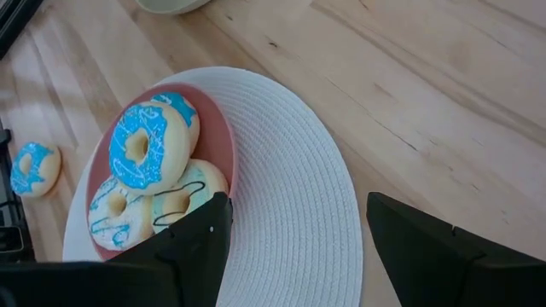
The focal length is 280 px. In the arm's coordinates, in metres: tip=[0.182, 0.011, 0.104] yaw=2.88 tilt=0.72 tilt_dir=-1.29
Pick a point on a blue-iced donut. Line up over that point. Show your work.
Blue-iced donut: at (150, 146)
Spot straight below the gripper: (350, 213)
Gap right in the picture ≈ -0.149 m
Gap up in the picture ≈ 0.054 m
Picture right, in the arm's axes = (cos(yaw), sin(yaw)) = (cos(2.88), sin(2.88)) = (-0.966, 0.259)
Picture up, in the arm's axes = (-sin(yaw), cos(yaw)) = (-0.259, -0.966)
Move = gap right × picture right + gap up × picture up = -0.149 × (-0.966, 0.259) + 0.054 × (-0.259, -0.966) = (0.130, -0.091) m
New position = tip + move = (0.182, 0.011) + (0.130, -0.091) = (0.312, -0.080) m
Length of the move = √(0.130² + (-0.091)²) = 0.159 m
Lined up before moving (within 0.02 m)? 0.159 ≥ 0.02, so no
